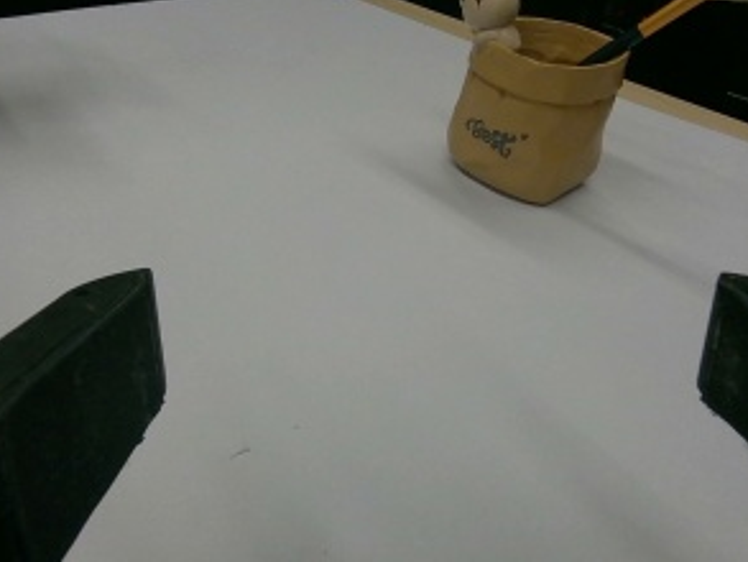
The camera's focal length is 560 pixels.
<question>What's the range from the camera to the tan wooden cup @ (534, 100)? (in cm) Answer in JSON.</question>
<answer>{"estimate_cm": 26.6}</answer>
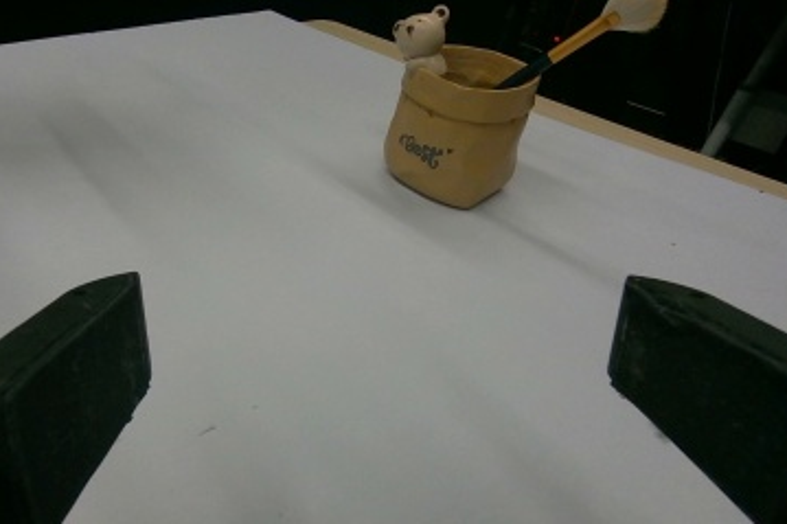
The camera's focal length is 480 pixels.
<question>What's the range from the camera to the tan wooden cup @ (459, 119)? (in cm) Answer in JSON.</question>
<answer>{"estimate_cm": 26.3}</answer>
